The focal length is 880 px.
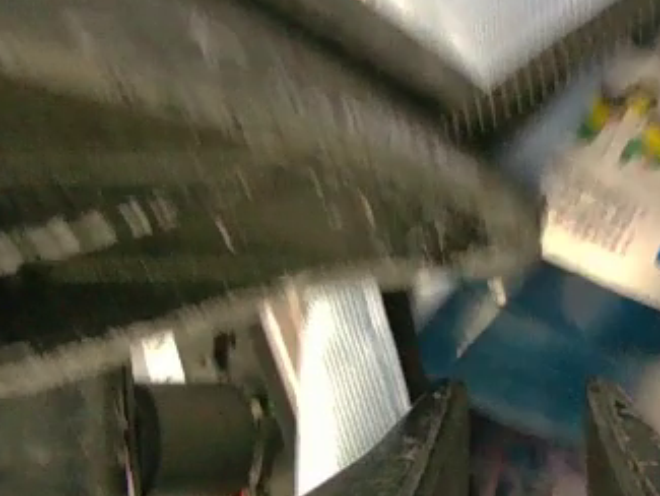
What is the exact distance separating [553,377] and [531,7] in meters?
0.061

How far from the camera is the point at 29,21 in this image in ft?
0.253

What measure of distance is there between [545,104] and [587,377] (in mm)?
60

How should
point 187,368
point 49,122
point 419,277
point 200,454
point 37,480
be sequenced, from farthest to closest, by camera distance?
point 187,368
point 200,454
point 37,480
point 419,277
point 49,122

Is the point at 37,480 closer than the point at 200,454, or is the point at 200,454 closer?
the point at 37,480

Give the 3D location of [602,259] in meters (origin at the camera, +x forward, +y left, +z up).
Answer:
(0.134, -0.043, -0.002)

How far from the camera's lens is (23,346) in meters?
0.117

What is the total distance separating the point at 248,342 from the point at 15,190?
380 mm

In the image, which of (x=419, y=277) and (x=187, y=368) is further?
(x=187, y=368)

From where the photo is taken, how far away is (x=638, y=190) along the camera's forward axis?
0.131 metres

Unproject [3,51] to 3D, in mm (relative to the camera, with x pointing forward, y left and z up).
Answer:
(76, 25, 15)

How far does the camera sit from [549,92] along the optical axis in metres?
0.102

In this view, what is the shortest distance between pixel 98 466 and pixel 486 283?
0.949 feet

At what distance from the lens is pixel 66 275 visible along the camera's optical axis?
11.7cm

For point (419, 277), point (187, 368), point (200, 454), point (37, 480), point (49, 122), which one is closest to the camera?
point (49, 122)

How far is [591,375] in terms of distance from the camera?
0.147 m

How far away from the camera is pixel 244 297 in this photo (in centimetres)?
11.7

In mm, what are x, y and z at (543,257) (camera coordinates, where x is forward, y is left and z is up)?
(133, -33, -1)

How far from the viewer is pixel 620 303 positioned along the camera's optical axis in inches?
5.59

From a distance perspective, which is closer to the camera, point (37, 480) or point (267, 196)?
point (267, 196)

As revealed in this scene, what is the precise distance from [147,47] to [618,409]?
0.075m

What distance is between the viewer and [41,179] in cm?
9.9

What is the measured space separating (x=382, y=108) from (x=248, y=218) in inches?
0.81
